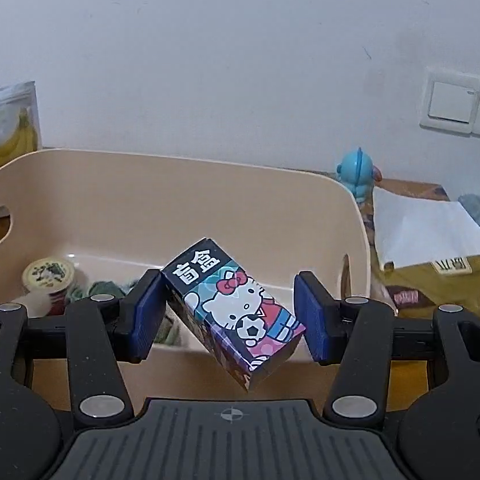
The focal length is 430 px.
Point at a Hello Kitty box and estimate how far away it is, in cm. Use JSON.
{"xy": [252, 334], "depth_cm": 11.8}
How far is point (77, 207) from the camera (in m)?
0.399
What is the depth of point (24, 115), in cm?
49.1
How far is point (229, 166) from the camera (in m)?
0.359
